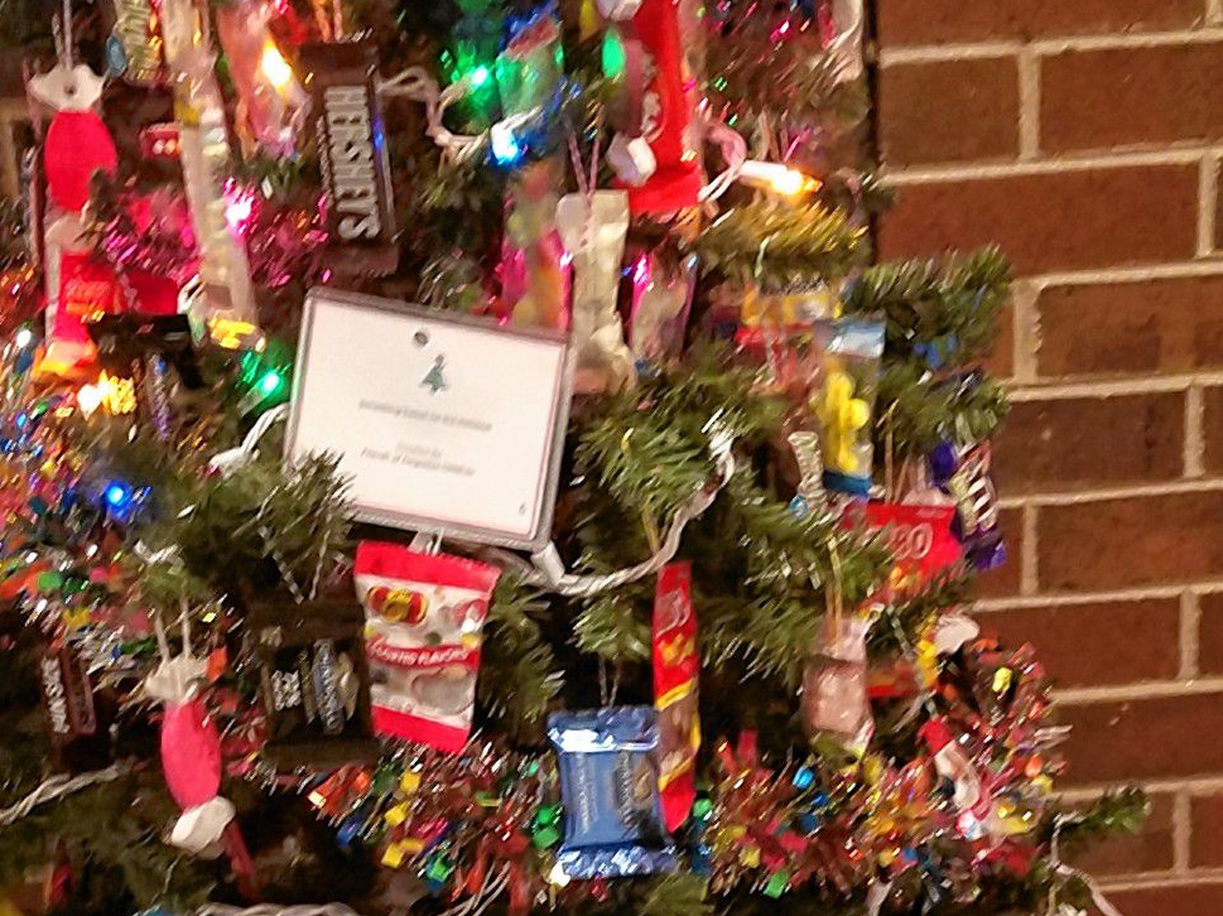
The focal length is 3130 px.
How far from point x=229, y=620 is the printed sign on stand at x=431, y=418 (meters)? Around 0.14 meters
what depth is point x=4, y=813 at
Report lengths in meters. Around 1.59 meters
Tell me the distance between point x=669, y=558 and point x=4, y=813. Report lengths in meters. Around 0.38 meters
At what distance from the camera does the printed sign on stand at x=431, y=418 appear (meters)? Around 1.45 meters
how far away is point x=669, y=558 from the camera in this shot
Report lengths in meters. Around 1.47 meters
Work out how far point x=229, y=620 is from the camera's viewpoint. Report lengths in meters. Around 1.49 meters
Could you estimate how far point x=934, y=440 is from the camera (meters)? Around 1.61 meters
